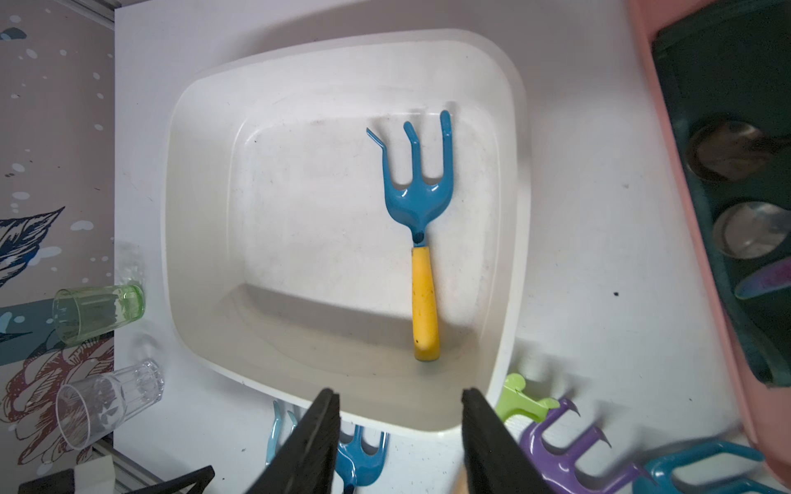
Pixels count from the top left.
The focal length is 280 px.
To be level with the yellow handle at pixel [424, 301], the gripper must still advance 149 millimeters.
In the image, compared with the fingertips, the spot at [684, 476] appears lower.
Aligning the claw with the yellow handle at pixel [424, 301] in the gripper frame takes 24 millimeters to the right and 74 millimeters down.
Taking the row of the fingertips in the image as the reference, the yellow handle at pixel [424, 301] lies above it.
